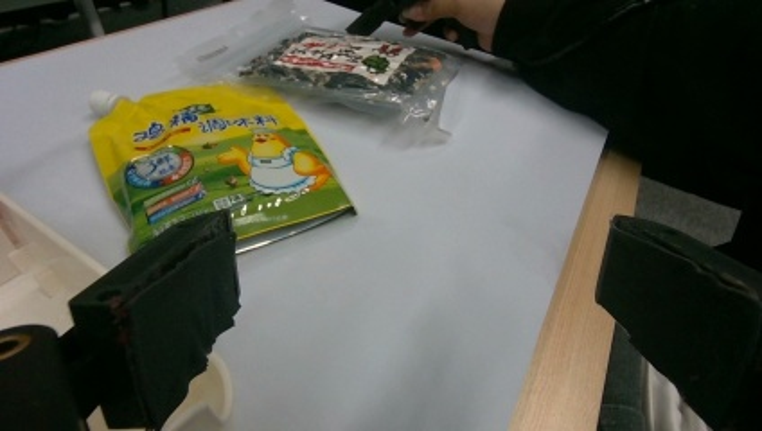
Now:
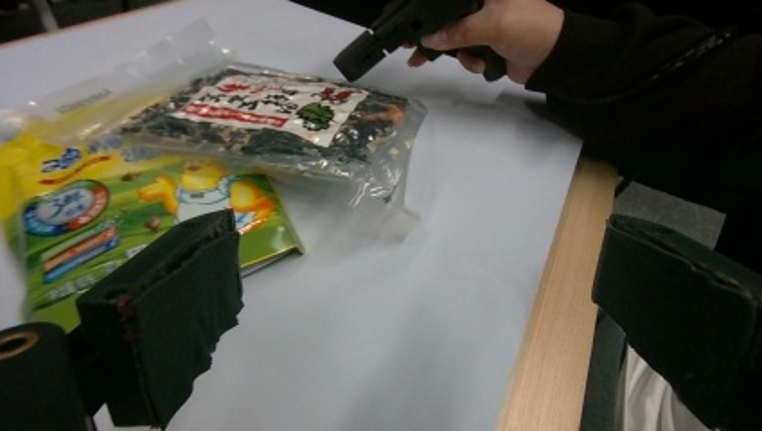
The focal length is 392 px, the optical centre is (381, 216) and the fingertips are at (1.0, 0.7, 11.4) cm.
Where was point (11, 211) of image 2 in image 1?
[113, 170]
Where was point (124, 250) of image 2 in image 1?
[210, 201]
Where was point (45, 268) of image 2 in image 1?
[148, 212]
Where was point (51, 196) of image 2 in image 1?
[145, 159]
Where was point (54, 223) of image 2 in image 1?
[151, 179]
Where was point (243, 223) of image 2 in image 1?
[306, 185]
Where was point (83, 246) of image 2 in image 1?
[177, 197]
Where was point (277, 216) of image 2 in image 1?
[333, 181]
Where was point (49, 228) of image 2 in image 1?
[148, 183]
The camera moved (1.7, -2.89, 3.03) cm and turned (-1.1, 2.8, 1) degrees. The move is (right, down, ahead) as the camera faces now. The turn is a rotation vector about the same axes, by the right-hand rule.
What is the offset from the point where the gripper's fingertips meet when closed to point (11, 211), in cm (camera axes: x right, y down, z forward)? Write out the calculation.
In image 1: (113, 170)
Lens distortion: small
With the camera's turn undone = (113, 170) rotated by (1.1, -2.8, -1) degrees = (82, 166)
Shift in x = 82 - 11 = 71 px
Pixels from centre = 82 - 381 = -299 px
Depth = (focal length × move right - pixels from centre × move ahead) / shift = (392 × 1.7 - (-299) × 3.03) / 71 = (666.4 - (-905.97)) / 71 = 1572.37 / 71 = 22.1 cm
Right of the camera ≈ -21.1 cm
Down from the camera ≈ -0.3 cm
From the fingertips = (right, down, depth) - fingertips = (-21.1, -0.3, 22.1) - (1.0, 0.7, 11.4) = (-22.1, -1.0, 10.7) cm
If I closed now, would that point be between the fingertips? no
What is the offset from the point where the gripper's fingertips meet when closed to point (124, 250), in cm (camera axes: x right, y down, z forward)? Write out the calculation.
In image 1: (210, 201)
Lens distortion: small
With the camera's turn undone = (210, 201) rotated by (1.1, -2.8, -1) degrees = (186, 196)
Shift in x = 186 - 124 = 62 px
Pixels from centre = 186 - 381 = -195 px
Depth = (focal length × move right - pixels from centre × move ahead) / shift = (392 × 1.7 - (-195) × 3.03) / 62 = (666.4 - (-590.85)) / 62 = 1257.25 / 62 = 20.3 cm
Right of the camera = (x - centre x) × depth / focal length = (124 - 381) × 20.3 / 392 = -13.3 cm
Down from the camera = (y - centre y) × depth / focal length = (250 - 216) × 20.3 / 392 = 1.8 cm
From the fingertips = (right, down, depth) - fingertips = (-13.3, 1.8, 20.3) - (1.0, 0.7, 11.4) = (-14.3, 1.1, 8.9) cm
If I closed now, would that point be between the fingertips? no
